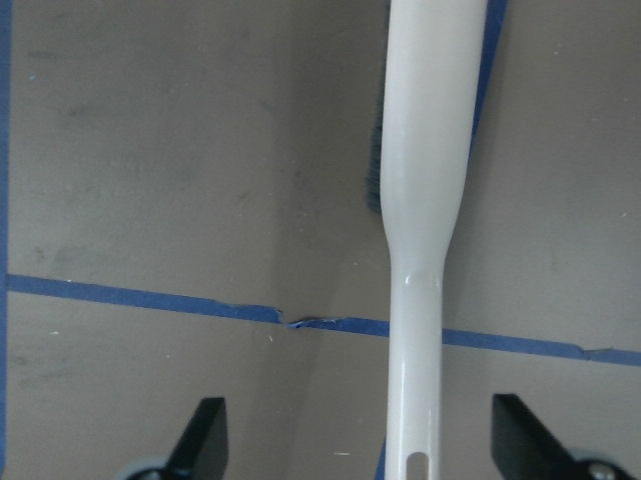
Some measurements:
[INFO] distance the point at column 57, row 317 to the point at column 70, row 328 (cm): 1
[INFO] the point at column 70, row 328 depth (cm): 26
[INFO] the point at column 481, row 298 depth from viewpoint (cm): 28
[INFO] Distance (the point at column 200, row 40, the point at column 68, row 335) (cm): 18
